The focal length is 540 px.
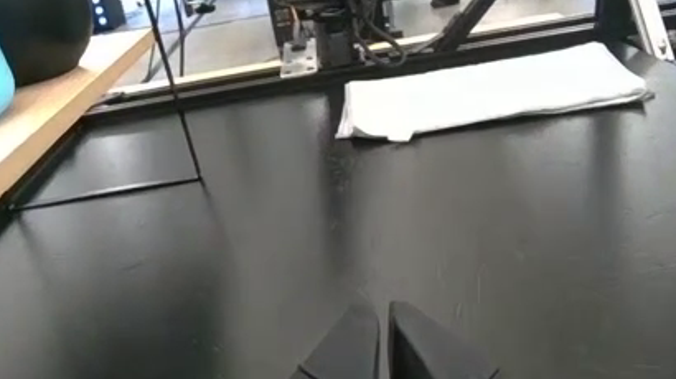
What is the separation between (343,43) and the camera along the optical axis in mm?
738

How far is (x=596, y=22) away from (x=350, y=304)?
0.599m

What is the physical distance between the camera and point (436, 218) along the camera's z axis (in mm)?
416

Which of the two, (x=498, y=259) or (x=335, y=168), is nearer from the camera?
(x=498, y=259)

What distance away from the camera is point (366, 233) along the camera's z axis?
1.356ft

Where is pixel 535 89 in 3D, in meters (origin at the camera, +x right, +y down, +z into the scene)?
(0.211, -0.106, 0.583)

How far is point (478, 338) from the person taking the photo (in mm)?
302

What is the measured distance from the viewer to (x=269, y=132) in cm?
62.1

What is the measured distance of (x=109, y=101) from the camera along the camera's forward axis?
0.794 m

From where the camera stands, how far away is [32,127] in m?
0.283

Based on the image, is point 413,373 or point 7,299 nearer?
point 413,373

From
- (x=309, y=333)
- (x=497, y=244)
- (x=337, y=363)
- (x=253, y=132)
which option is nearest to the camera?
(x=337, y=363)

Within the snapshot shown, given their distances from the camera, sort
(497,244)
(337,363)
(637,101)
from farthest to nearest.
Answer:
(637,101)
(497,244)
(337,363)

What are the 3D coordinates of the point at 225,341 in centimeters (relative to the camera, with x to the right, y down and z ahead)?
(-7.2, 9.7, 33.3)

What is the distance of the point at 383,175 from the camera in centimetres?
49.0

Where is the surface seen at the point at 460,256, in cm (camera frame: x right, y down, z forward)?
(8.6, 4.7, 37.0)

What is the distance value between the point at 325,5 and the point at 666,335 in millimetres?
568

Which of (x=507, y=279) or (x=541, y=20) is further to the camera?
(x=541, y=20)

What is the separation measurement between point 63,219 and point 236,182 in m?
0.173

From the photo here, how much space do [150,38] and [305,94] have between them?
25.6 cm

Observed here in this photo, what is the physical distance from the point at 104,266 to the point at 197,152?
20.4 centimetres

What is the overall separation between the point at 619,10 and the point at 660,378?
0.589 m

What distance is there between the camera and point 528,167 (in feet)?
1.508
